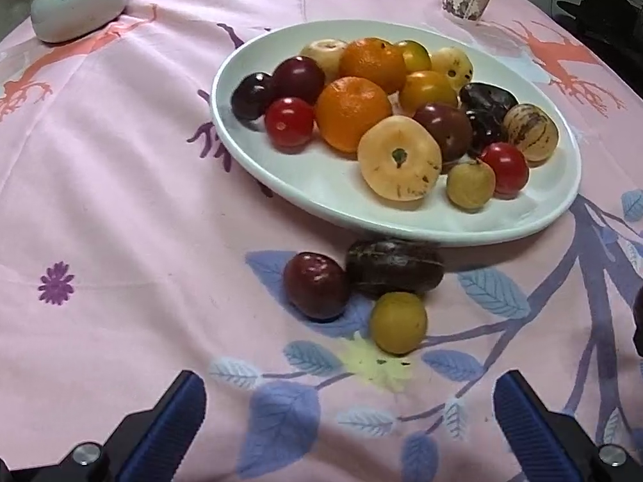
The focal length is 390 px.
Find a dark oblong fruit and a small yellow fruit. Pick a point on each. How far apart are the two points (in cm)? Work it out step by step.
Dark oblong fruit: pixel (394, 266), depth ≈ 16.8 cm
Small yellow fruit: pixel (398, 322), depth ≈ 16.3 cm
Offset across the image ≈ 2.4 cm
Depth offset = 16.8 − 16.3 = 0.5 cm
Distance = √(offset across the image² + depth offset²) = √(2.4² + 0.5²) = 2.5 cm
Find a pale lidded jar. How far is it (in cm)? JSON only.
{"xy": [78, 1], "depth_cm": 30.8}
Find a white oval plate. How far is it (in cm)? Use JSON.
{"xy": [553, 217], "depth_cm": 19.2}
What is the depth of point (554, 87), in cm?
34.8
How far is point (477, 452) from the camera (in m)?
0.149
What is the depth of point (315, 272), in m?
0.167
